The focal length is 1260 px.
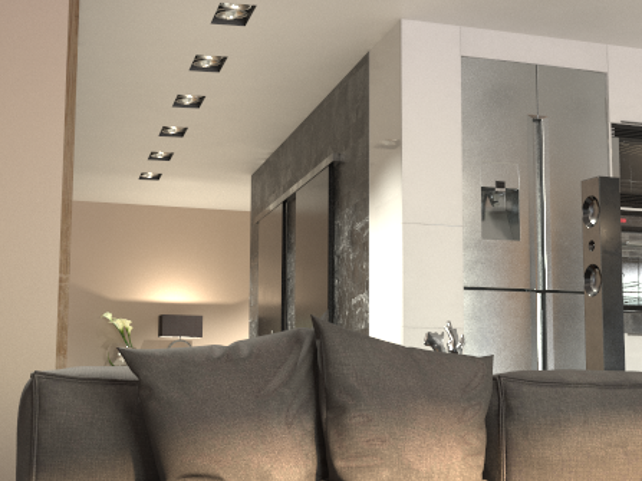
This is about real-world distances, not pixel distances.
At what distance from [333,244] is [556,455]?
4.72 metres

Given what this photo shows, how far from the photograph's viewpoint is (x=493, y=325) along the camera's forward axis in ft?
20.7

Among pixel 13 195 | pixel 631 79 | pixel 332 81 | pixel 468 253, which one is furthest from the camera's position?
pixel 332 81

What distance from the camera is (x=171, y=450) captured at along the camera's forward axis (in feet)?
8.57

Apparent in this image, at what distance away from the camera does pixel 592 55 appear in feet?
21.9

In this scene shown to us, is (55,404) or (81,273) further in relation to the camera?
(81,273)

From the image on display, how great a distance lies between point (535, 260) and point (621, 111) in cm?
99

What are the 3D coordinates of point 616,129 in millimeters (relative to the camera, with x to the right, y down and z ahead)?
(1578, -590, 6706)

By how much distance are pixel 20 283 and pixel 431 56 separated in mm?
2430

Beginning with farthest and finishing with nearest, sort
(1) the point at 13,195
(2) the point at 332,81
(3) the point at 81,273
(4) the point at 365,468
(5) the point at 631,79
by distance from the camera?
1. (3) the point at 81,273
2. (2) the point at 332,81
3. (5) the point at 631,79
4. (1) the point at 13,195
5. (4) the point at 365,468

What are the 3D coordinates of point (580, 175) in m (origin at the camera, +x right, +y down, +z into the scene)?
(1.36, -0.34, 6.58)

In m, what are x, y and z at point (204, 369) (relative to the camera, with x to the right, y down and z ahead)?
(-0.25, 0.27, 2.67)

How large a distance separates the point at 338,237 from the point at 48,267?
2685 millimetres

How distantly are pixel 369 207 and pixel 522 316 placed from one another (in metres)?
1.03

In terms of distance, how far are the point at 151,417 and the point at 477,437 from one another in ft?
2.31

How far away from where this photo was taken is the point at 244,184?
446 inches

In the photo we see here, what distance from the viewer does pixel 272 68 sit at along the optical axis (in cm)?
728

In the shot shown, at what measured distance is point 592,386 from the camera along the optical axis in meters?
3.03

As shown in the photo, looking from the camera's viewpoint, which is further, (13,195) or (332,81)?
(332,81)

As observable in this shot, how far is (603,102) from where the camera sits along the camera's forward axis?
6699mm

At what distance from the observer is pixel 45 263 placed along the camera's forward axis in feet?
16.7

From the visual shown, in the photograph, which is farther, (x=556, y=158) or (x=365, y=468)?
(x=556, y=158)

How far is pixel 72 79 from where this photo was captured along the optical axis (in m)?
5.49
